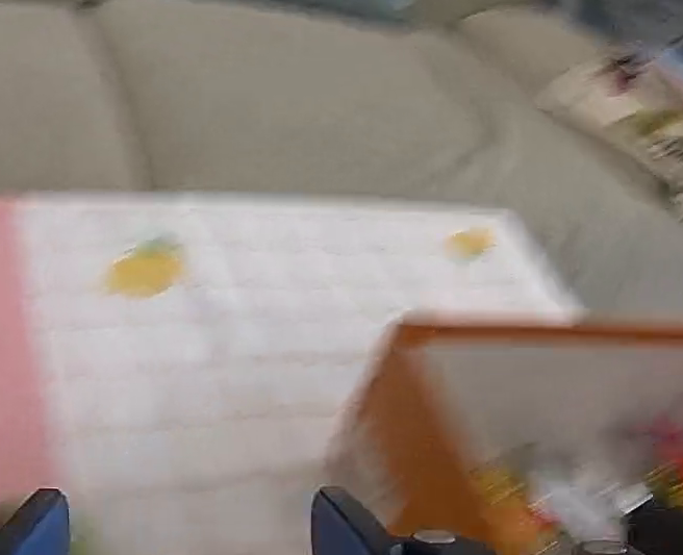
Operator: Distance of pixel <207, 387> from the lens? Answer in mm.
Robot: That's 484 millimetres.
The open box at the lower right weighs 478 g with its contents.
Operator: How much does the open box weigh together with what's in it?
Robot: 478 g
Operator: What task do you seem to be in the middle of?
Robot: You seem to be moving near an open box of small items, perhaps to pick something from it or put something in it.
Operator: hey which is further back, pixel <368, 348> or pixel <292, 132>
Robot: Pixel <292, 132> is farther.
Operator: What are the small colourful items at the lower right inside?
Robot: An open orange-brown box
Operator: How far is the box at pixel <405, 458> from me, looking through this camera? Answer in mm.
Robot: It's 384 millimetres away.
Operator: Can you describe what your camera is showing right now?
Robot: A blurry view shows a white surface with yellow fruit-like designs and a pink edge, an open orange-brown box holding colourful items, and a beige sofa behind.
